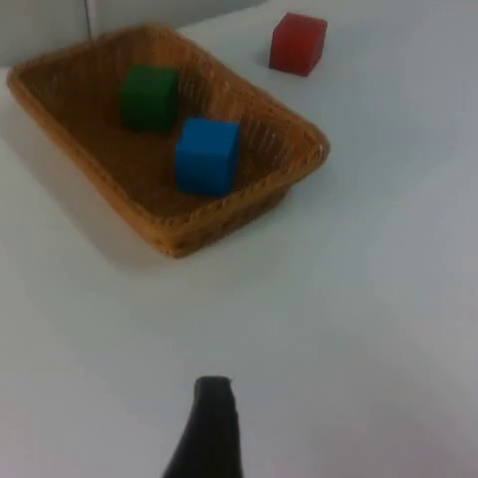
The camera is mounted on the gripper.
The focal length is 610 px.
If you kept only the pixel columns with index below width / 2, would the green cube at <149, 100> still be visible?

yes

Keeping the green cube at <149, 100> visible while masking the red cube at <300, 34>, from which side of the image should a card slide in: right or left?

right

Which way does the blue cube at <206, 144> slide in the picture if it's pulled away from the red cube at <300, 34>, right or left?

left

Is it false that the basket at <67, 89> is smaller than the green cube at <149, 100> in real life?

yes

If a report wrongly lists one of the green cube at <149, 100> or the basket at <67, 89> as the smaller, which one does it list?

the basket

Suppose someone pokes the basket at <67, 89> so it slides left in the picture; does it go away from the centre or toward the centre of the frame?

away from the centre

